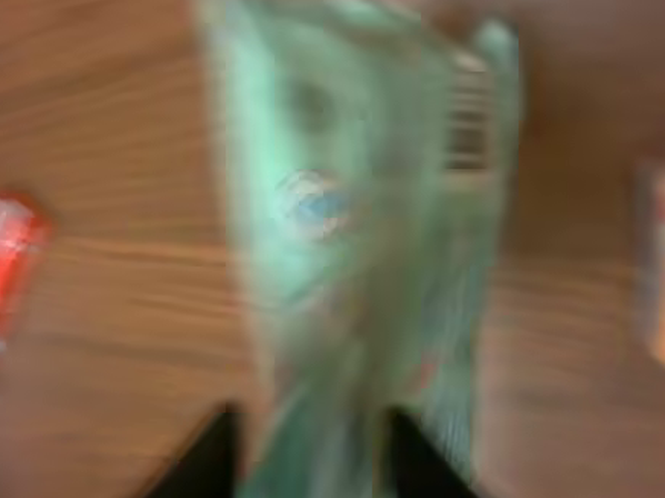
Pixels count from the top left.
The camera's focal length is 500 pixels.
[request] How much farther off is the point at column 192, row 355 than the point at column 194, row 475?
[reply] around 9.2 in
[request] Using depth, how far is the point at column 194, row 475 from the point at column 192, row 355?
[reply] around 9.6 in
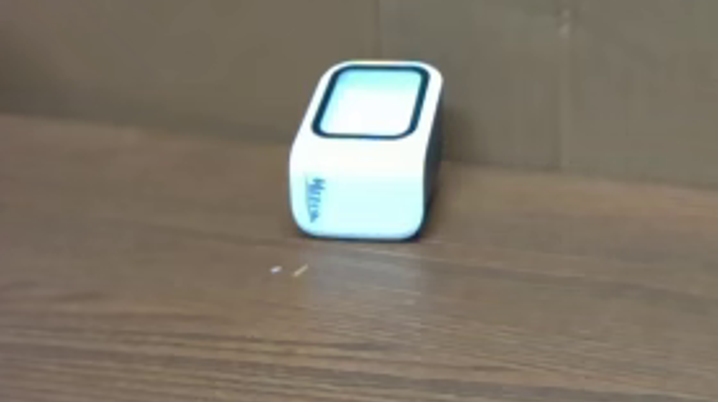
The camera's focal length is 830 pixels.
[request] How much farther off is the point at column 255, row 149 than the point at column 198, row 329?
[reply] around 9.8 in
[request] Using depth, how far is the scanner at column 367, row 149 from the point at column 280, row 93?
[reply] around 8.6 in
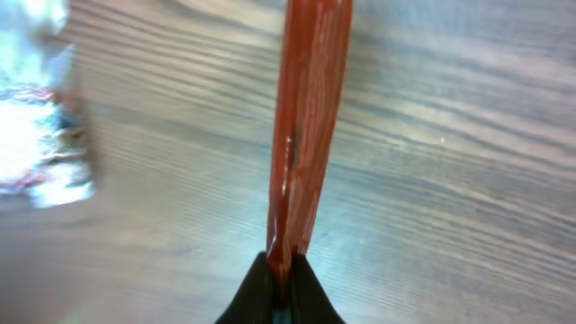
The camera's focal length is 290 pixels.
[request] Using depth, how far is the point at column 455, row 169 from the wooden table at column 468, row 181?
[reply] around 0.4 in
